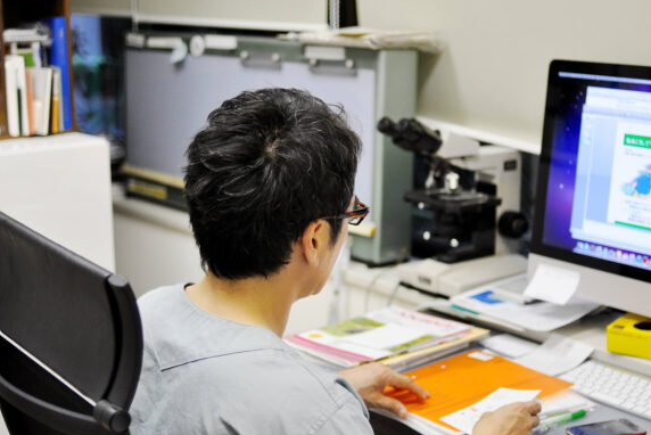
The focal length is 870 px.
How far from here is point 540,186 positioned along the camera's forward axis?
6.20ft

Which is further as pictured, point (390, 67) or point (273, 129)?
point (390, 67)

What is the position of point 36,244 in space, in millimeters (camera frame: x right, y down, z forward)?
(-319, 30, 959)

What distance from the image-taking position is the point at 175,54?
302 centimetres

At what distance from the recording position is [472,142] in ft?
7.14

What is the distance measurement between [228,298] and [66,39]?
1.92 m

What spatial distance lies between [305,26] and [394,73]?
1.73ft

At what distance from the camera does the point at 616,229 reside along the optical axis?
1.77 meters

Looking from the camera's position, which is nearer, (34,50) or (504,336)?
(504,336)

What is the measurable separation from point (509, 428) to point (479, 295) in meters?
0.64

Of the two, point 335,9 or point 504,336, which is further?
point 335,9

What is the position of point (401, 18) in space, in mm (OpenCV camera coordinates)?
(219, -575, 2527)

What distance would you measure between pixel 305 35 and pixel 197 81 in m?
0.67

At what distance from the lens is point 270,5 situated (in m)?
2.85

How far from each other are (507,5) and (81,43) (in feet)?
6.29

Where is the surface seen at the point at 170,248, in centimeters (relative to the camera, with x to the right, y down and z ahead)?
(-57, 12, 319)

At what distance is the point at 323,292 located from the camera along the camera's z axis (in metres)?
2.51

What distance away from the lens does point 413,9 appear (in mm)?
2489

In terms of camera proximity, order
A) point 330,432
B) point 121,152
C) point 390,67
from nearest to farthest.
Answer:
point 330,432 → point 390,67 → point 121,152

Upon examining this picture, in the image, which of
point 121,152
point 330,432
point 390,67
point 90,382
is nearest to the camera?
point 90,382

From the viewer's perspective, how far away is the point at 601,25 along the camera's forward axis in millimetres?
2103

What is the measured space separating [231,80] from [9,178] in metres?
0.76

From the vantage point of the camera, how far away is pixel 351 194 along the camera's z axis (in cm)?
122
